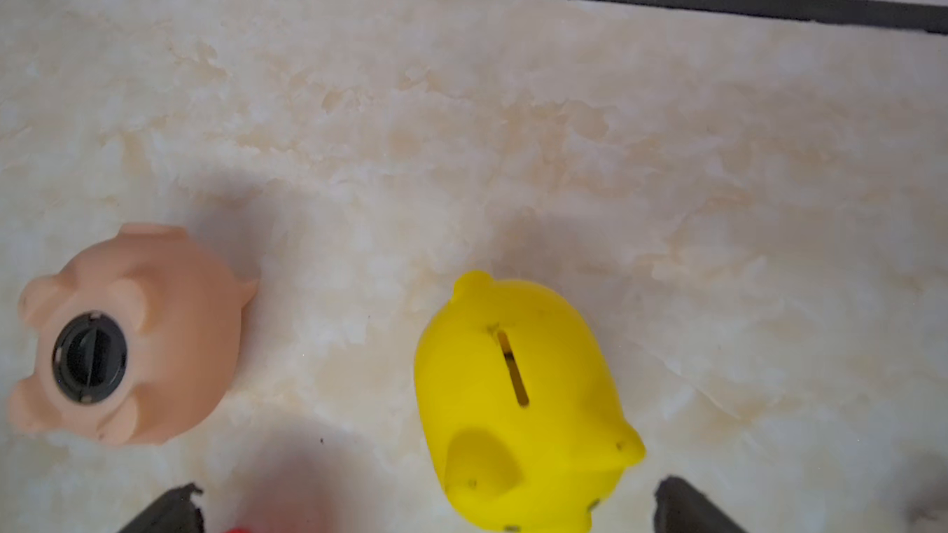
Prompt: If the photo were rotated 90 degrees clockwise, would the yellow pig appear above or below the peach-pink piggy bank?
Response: below

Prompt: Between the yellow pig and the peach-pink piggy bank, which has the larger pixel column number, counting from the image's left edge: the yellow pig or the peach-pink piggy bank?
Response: the yellow pig

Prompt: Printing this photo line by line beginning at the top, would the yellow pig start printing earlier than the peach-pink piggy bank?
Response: no

